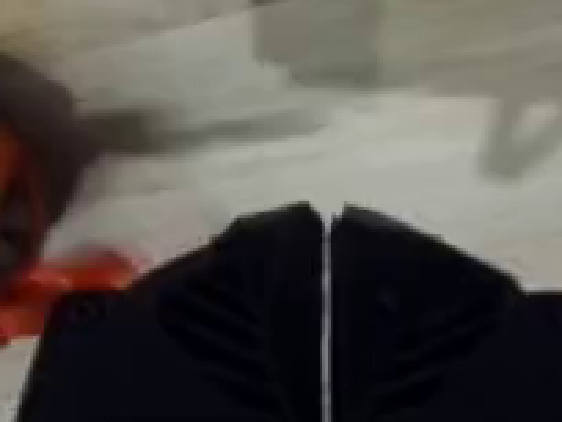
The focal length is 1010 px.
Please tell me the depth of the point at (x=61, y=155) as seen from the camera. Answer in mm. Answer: 273
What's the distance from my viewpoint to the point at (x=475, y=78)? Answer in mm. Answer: 239
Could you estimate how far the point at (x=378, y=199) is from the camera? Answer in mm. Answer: 268
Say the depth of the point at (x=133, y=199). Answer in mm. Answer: 280
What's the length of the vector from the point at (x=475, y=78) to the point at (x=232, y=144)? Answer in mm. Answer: 65
